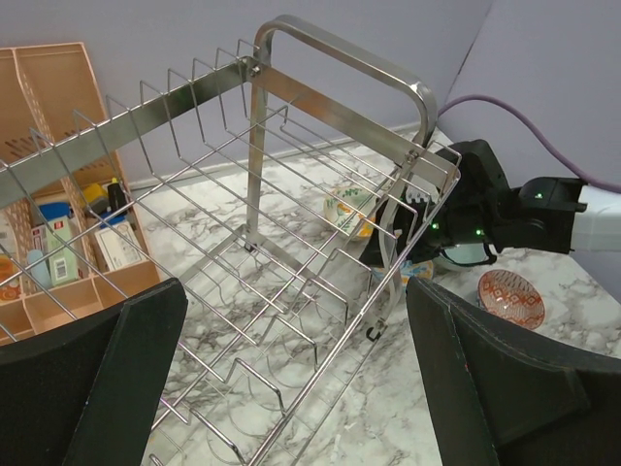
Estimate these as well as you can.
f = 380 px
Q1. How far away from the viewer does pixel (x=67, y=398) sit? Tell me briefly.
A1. Roughly 8.0 cm.

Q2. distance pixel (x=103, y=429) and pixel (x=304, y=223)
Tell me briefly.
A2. Straight line: 66.0 cm.

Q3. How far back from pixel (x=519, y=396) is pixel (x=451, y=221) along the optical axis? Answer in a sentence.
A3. I'd say 40.5 cm.

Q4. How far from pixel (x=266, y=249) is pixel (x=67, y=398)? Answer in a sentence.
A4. I'd say 55.5 cm.

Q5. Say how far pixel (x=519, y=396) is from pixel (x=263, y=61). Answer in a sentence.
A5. My estimate is 39.7 cm.

